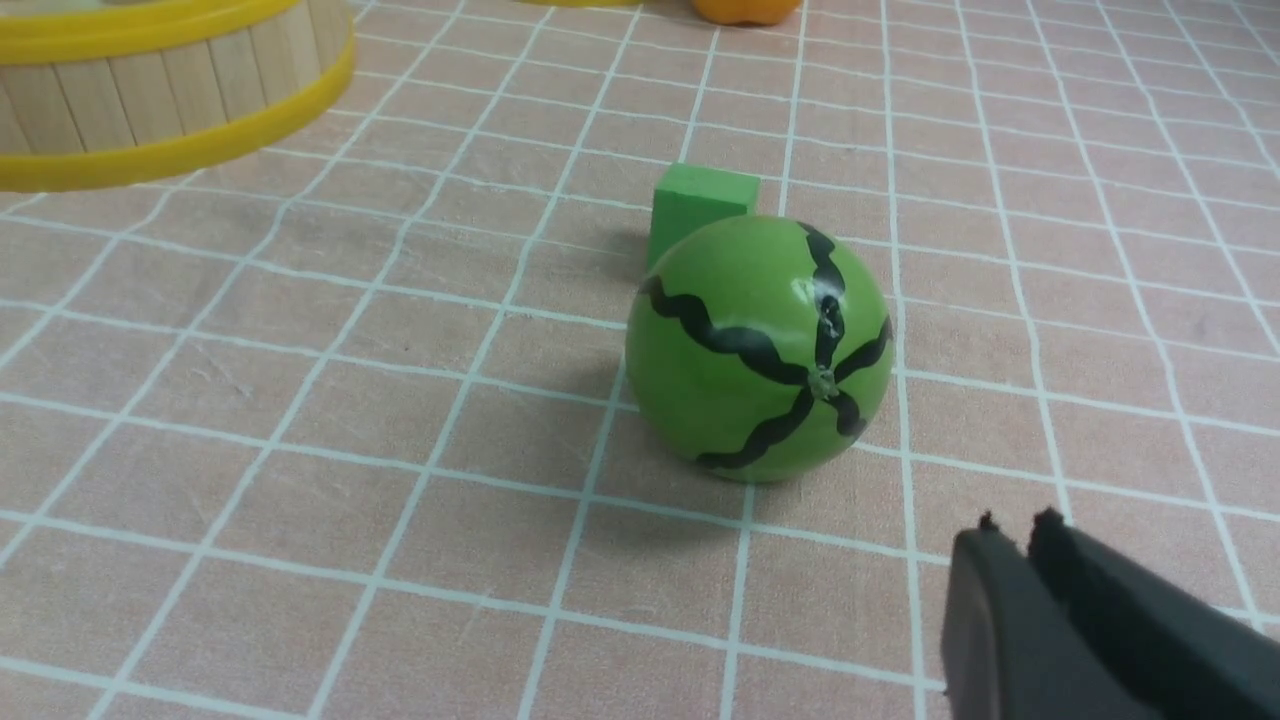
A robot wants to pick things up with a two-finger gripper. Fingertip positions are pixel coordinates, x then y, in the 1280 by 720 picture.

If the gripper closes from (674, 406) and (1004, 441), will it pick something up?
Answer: No

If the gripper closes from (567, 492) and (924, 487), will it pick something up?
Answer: No

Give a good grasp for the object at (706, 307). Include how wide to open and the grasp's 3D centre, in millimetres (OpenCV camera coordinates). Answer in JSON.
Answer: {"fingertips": [[603, 345], [913, 350]], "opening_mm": 89, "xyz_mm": [29, -8, 256]}

